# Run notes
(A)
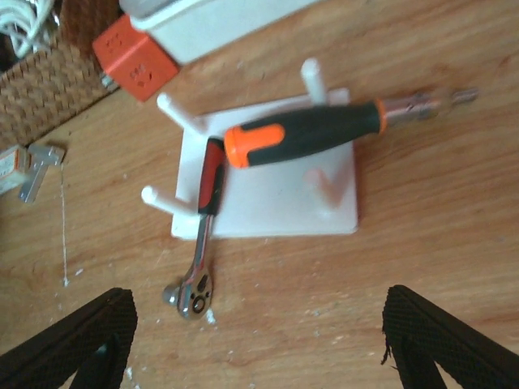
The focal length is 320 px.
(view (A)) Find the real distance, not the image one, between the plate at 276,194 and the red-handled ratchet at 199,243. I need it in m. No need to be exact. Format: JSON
{"answer_m": 0.07}
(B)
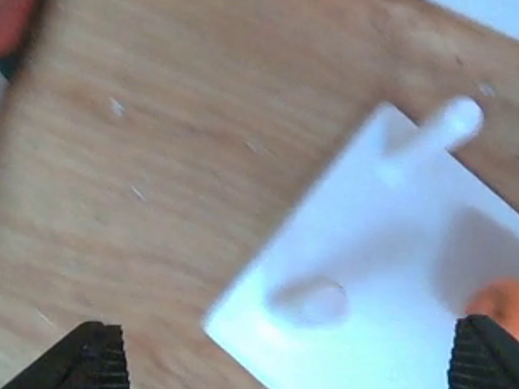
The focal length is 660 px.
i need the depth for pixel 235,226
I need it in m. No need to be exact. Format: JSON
{"answer_m": 0.27}
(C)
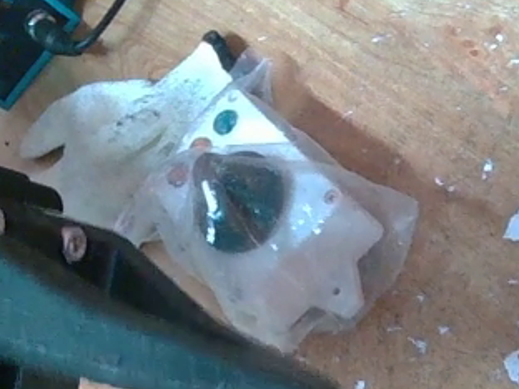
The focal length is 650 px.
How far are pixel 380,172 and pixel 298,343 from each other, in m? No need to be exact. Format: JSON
{"answer_m": 0.08}
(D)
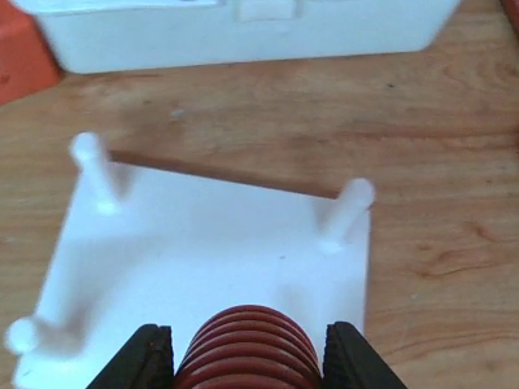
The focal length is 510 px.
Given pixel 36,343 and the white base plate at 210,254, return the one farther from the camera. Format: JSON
{"answer": "white base plate at 210,254"}
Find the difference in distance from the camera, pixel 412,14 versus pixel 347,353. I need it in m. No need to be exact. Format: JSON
{"answer_m": 0.22}
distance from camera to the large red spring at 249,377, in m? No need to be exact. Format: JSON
{"answer_m": 0.08}
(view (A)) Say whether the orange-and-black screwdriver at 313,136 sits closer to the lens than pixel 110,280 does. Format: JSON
{"answer": true}
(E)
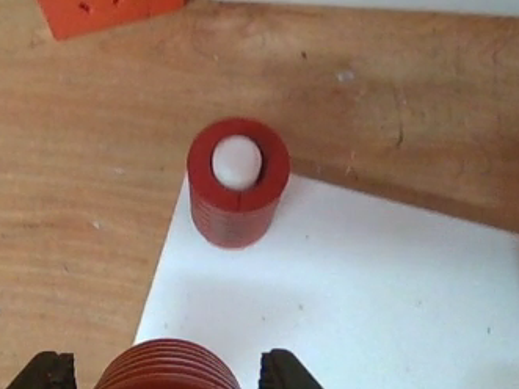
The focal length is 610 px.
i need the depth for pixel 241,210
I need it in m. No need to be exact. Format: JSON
{"answer_m": 0.18}
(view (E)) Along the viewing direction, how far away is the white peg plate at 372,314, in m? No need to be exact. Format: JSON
{"answer_m": 0.22}
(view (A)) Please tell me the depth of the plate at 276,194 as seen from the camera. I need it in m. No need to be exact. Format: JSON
{"answer_m": 0.26}
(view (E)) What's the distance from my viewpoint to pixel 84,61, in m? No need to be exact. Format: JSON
{"answer_m": 0.25}
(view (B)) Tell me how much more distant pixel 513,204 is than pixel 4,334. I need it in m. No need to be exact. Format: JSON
{"answer_m": 0.06}
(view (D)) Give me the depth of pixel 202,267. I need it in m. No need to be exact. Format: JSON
{"answer_m": 0.26}
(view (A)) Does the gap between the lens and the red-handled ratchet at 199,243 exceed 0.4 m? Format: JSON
{"answer": false}
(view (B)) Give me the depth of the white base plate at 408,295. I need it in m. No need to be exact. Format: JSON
{"answer_m": 0.26}
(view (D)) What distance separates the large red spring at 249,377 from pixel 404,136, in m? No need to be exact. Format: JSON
{"answer_m": 0.26}
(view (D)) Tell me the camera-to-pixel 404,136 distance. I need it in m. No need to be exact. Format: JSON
{"answer_m": 0.32}
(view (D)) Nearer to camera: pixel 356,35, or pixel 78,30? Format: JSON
{"answer": "pixel 78,30"}
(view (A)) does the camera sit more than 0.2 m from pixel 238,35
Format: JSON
{"answer": true}
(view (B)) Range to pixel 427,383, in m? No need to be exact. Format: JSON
{"answer_m": 0.25}
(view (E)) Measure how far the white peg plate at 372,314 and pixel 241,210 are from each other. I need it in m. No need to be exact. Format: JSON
{"answer_m": 0.07}
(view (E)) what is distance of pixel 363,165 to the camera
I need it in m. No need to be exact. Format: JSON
{"answer_m": 0.25}
